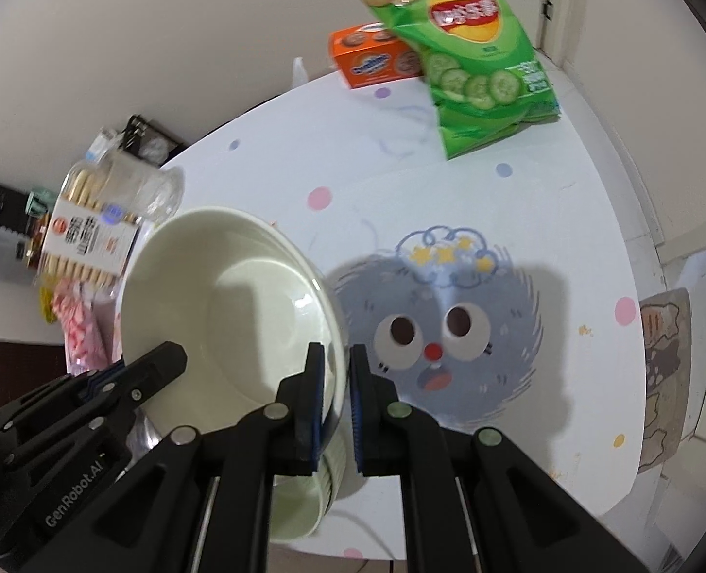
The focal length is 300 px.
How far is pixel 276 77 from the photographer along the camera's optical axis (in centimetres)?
80.3

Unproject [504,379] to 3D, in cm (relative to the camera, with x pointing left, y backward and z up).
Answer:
(-11.8, -20.3, -7.3)

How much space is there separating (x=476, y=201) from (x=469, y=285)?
70mm

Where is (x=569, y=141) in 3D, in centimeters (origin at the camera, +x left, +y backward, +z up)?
(-20.4, -19.8, 13.1)

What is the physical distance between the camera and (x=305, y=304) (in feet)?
0.462

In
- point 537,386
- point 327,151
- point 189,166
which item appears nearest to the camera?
point 537,386

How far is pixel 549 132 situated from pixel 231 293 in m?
0.294

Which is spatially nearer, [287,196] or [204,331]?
[204,331]

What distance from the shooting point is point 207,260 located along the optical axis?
5.31 inches

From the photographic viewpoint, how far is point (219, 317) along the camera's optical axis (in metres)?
0.150

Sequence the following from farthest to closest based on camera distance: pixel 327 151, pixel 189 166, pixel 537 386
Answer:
pixel 189 166 → pixel 327 151 → pixel 537 386

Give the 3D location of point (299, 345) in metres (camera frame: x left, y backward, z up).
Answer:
(0.026, -0.143, -0.029)

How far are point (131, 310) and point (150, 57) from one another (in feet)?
3.117

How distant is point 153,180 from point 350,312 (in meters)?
0.295

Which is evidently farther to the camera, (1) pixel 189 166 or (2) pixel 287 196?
(1) pixel 189 166

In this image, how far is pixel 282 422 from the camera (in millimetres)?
73

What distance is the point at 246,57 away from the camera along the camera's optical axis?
680 mm

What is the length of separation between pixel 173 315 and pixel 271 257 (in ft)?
0.204

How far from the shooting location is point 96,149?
677mm

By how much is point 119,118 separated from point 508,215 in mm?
1201

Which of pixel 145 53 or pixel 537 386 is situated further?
pixel 145 53

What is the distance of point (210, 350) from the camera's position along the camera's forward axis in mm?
151

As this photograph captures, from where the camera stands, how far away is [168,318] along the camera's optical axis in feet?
0.439
